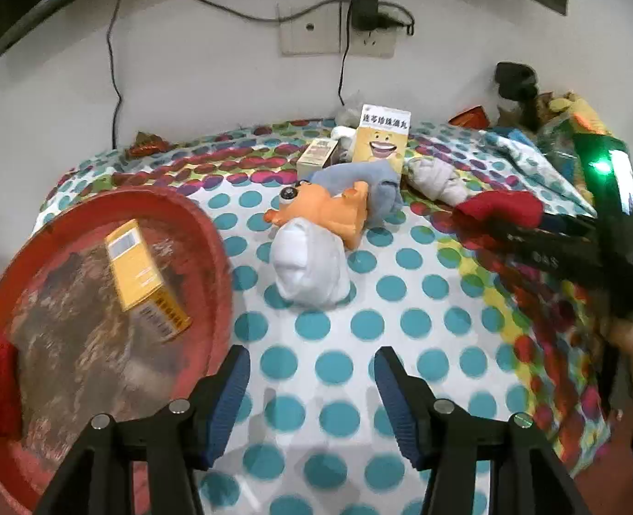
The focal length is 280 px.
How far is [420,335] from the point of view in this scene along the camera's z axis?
0.185 m

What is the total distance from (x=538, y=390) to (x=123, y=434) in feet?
0.818

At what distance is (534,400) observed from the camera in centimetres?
14.3

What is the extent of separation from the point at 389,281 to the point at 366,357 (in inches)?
2.62

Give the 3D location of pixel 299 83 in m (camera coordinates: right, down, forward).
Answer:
(-0.024, -0.262, 0.366)

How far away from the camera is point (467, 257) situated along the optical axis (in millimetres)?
233

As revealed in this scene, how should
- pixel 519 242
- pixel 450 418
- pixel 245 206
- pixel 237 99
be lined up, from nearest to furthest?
pixel 450 418 < pixel 519 242 < pixel 245 206 < pixel 237 99

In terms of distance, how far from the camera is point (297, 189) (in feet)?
0.729

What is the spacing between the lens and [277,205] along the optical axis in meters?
0.277

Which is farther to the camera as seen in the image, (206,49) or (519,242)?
(206,49)

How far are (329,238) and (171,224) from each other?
159mm

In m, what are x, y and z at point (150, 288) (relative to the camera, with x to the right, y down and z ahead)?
(-0.099, 0.017, 0.148)

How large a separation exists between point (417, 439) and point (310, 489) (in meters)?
0.103

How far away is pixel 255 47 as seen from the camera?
12.23 inches

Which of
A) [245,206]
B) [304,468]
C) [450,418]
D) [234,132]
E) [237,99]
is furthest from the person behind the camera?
[234,132]

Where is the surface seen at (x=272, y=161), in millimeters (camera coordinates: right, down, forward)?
(-54, -118, 333)

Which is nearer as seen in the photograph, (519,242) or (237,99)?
(519,242)

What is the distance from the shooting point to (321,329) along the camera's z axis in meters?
0.190

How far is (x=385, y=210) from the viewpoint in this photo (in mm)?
231

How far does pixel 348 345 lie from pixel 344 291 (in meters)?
0.037

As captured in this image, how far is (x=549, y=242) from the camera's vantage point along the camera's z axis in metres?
0.151

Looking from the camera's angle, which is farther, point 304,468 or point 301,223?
point 301,223

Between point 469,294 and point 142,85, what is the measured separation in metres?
0.491
